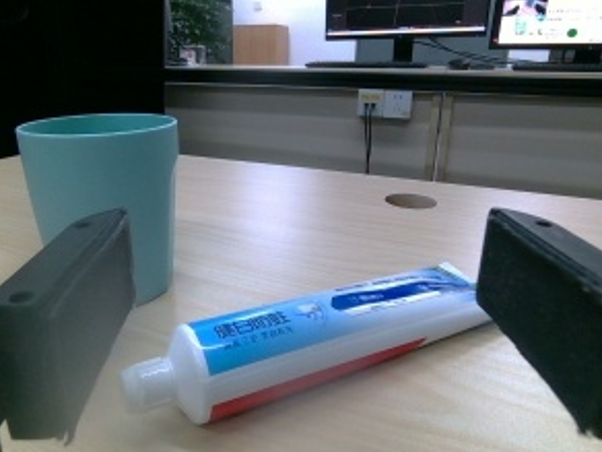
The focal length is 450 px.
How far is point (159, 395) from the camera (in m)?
0.169
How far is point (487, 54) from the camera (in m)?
1.675
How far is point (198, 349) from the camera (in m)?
0.164
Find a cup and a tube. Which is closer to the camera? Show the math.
Cup: pixel (99, 157), depth ≈ 21.6 cm
Tube: pixel (248, 356), depth ≈ 16.9 cm
Compare the depths: 16.9 < 21.6
Closer: tube
